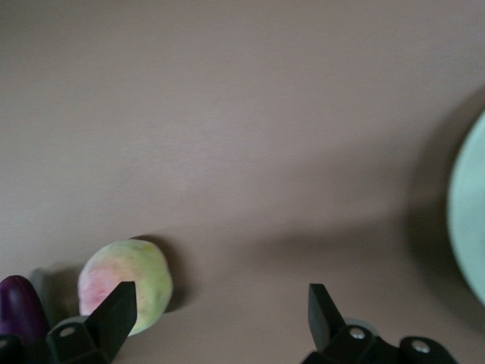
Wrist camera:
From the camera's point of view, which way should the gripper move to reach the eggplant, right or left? left
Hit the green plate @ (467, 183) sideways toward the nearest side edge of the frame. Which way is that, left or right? right
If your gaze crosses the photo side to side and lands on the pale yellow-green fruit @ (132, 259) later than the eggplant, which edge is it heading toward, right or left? right
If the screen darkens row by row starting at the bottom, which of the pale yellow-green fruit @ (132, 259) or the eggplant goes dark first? the eggplant
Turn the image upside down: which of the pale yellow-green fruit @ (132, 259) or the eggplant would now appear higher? the eggplant
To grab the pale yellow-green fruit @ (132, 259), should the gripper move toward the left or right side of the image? left
